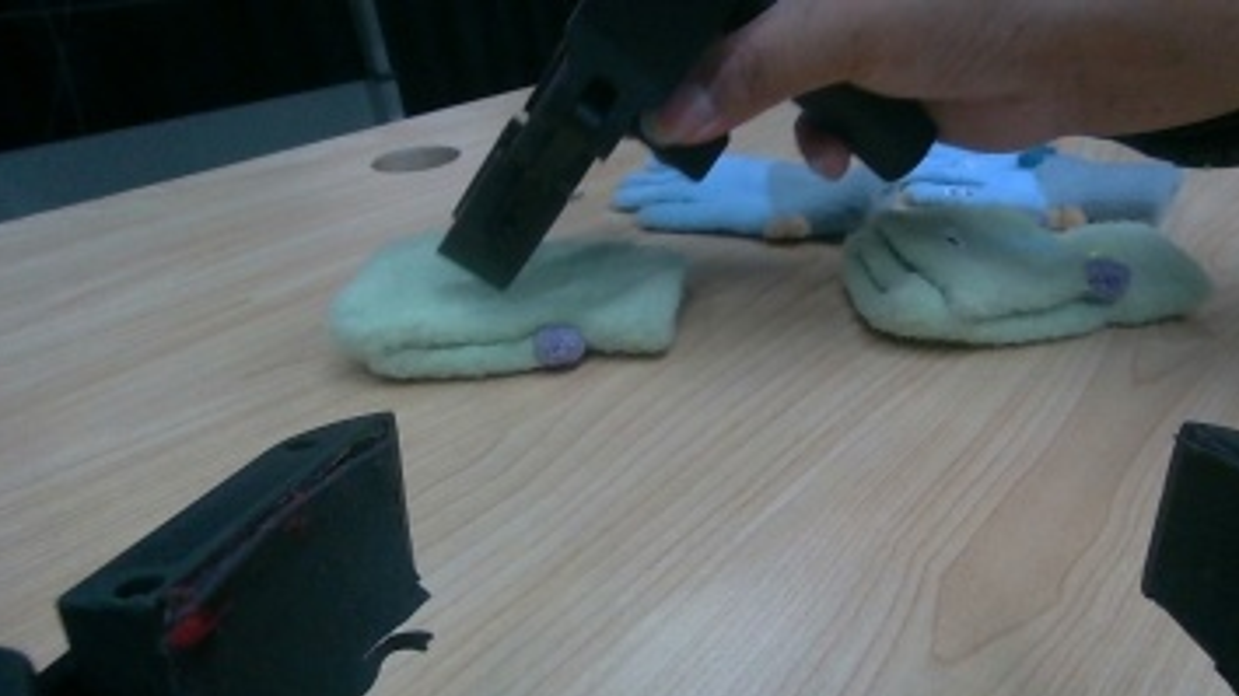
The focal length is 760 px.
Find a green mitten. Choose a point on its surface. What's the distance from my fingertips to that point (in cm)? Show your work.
Where the fingertips would meet: at (771, 470), depth ≈ 11.4 cm
Green mitten: at (425, 323), depth ≈ 23.3 cm
Ahead = object depth − fingertip depth = 23.3 − 11.4 = 11.9 cm
Right of the fingertips ≈ -9.6 cm
Down from the fingertips ≈ -3.7 cm
Distance = √(ahead² + right² + down²) = √(11.9² + (-9.6)² + (-3.7)²) = 15.7 cm
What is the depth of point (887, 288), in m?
0.251
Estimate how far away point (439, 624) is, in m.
0.163
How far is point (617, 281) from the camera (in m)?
0.256
